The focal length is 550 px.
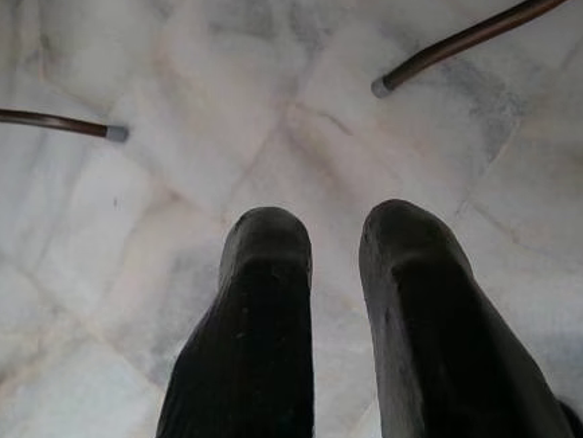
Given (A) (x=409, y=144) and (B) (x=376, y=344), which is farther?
(A) (x=409, y=144)

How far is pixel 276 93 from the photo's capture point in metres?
0.770

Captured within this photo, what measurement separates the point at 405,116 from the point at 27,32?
27.33 inches

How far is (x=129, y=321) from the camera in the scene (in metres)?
0.801

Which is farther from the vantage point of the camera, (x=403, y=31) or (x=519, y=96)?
(x=403, y=31)

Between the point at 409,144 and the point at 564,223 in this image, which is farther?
the point at 409,144

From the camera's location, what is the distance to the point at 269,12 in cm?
79.9

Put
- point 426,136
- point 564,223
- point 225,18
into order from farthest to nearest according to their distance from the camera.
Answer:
point 225,18 > point 426,136 > point 564,223

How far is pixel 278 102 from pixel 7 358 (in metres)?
0.589

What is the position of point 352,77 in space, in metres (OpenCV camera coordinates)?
(0.083, -0.193, 0.732)

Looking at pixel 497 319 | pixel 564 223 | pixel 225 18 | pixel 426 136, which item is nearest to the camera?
pixel 497 319

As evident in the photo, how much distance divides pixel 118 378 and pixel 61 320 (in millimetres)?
138

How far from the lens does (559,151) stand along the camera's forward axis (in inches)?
24.73

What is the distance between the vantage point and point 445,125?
2.222 ft

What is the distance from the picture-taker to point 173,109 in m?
0.827

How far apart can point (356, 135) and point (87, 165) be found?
0.439m

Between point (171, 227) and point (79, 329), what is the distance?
21.4 cm

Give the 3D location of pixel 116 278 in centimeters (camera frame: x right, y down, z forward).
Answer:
(-26.2, 8.9, 81.9)

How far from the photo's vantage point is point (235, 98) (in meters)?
0.792

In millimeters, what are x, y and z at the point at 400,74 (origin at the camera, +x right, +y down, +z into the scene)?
(135, -178, 663)

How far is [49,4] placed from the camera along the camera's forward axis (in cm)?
94.6

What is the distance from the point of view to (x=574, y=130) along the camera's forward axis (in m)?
0.625

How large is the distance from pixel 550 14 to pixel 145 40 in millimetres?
592
